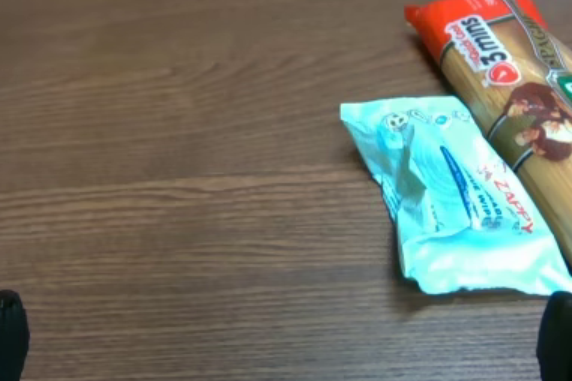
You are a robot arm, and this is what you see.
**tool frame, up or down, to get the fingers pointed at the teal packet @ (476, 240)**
down

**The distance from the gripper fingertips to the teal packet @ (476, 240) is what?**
6.7 inches

